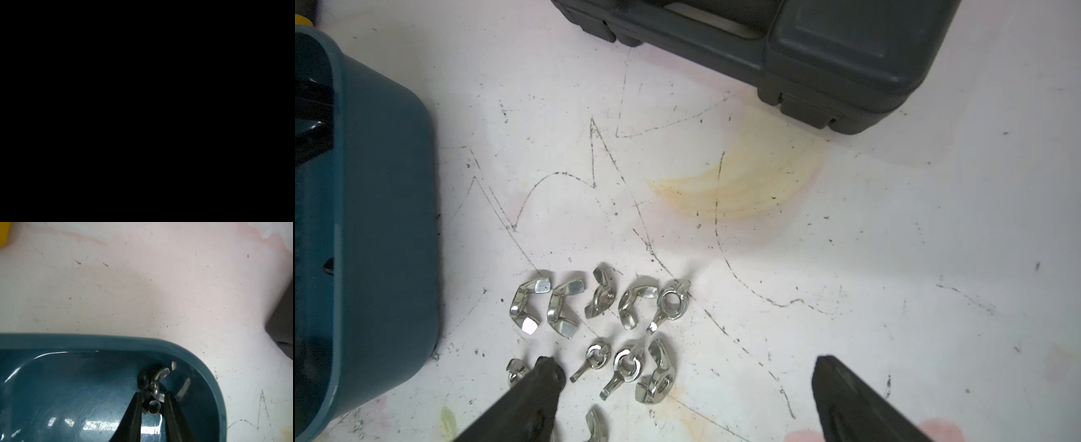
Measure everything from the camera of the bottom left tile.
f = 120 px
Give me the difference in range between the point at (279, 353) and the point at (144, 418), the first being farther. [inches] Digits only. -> 1.4
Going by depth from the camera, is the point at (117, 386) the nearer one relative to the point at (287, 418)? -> yep
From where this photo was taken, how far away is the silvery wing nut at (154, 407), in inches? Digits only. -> 4.7
